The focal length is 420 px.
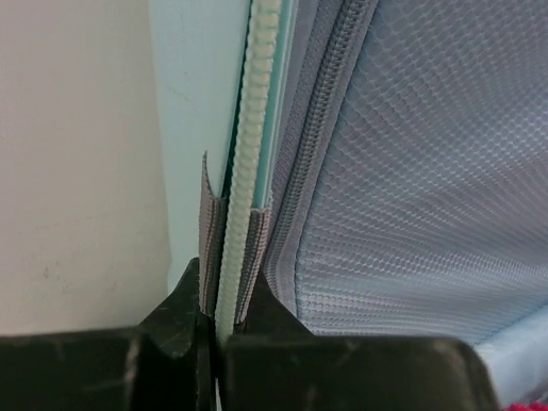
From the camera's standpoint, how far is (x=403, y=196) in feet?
0.551

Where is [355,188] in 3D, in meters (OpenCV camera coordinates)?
(0.031, -0.006, 0.158)

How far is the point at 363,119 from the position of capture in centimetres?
14.0

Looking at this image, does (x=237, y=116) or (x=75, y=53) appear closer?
(x=237, y=116)

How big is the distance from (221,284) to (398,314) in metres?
0.153

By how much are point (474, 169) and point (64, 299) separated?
19.9 cm

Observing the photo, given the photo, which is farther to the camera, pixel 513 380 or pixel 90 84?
pixel 513 380

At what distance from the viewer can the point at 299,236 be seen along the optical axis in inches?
6.44

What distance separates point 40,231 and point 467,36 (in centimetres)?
18.0

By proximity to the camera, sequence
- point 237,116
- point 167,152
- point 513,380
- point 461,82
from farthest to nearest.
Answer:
point 513,380
point 167,152
point 461,82
point 237,116

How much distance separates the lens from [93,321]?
0.219 meters

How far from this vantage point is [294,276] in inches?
6.90

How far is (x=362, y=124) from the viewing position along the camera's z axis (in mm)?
140

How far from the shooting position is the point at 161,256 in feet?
0.726

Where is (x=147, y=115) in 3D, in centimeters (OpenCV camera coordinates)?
(-5.5, -3.9, 18.2)

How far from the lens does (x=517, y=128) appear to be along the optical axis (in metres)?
0.174

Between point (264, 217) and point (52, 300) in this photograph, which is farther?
point (52, 300)

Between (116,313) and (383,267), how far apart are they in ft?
0.472

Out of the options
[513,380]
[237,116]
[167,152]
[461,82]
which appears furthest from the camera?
[513,380]

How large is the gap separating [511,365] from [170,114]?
0.256 m

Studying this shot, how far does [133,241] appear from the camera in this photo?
207 mm

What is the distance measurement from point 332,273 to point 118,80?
0.393ft

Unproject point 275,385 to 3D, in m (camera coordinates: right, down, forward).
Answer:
(0.000, 0.014, 0.032)
